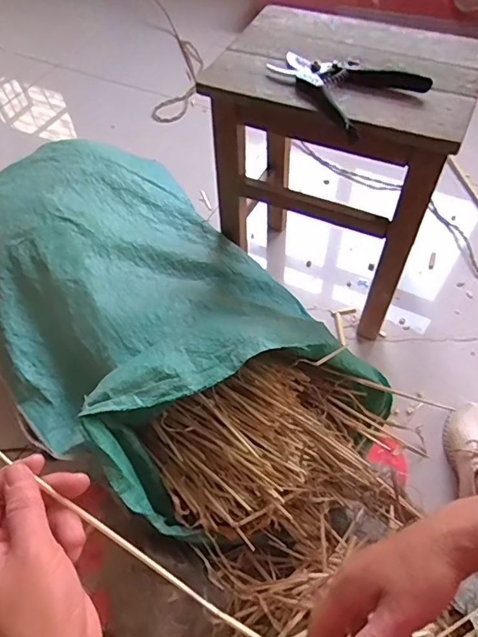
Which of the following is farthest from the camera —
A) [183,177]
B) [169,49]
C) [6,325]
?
[169,49]

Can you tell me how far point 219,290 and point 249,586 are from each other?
16.67 inches

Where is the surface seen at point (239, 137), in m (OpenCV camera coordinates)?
(0.000, -0.274, 0.717)

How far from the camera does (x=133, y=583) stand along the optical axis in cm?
61.2

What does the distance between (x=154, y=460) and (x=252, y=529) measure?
15.8cm

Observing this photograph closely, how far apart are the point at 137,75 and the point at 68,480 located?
1956 mm

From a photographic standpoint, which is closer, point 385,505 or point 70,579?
point 70,579

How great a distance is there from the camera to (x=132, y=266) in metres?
0.768

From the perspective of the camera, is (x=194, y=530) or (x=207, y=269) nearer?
(x=194, y=530)

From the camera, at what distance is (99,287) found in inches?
28.37

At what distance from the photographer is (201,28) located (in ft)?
5.544

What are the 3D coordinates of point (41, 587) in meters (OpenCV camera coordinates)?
(-0.106, 0.144, 0.253)

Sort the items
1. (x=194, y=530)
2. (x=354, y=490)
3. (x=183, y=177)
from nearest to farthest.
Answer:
1. (x=194, y=530)
2. (x=354, y=490)
3. (x=183, y=177)

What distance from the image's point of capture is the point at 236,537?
0.604 meters

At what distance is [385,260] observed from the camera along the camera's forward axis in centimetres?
76.4

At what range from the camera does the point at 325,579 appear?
1.881ft

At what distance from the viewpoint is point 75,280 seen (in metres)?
0.727

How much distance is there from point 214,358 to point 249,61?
1.387ft

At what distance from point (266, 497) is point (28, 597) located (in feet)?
1.257

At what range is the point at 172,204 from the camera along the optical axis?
87.8 centimetres

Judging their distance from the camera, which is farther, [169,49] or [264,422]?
[169,49]

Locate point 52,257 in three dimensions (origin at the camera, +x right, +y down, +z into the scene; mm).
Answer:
(-300, -98, 763)

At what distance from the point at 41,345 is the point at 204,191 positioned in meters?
0.591
